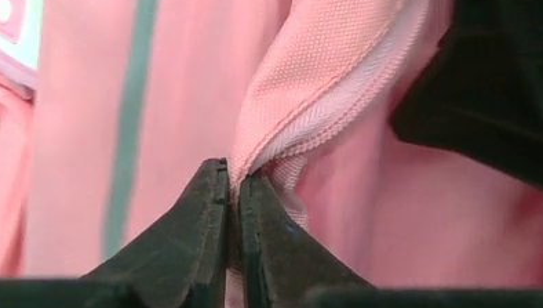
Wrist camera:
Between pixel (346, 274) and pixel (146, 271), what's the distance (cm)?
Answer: roughly 2.7 cm
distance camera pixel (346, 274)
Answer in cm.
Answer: The camera is 8.1 cm from pixel (346, 274).
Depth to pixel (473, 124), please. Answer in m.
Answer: The depth is 0.206 m.
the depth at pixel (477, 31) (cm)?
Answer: Roughly 17.8 cm.
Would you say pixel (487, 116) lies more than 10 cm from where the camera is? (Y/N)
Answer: Y
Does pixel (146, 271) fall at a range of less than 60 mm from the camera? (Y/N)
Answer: N
